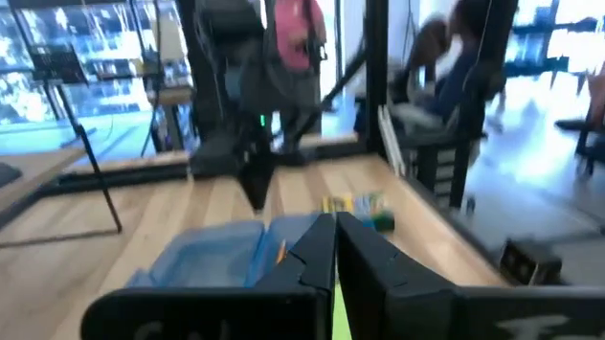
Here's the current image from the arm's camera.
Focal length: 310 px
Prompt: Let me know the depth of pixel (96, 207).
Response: 58.9 cm.

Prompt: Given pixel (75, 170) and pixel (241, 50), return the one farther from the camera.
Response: Pixel (75, 170).

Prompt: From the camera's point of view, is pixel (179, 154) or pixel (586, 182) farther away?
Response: Pixel (586, 182).

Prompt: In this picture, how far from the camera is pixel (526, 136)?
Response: 301.9 cm.

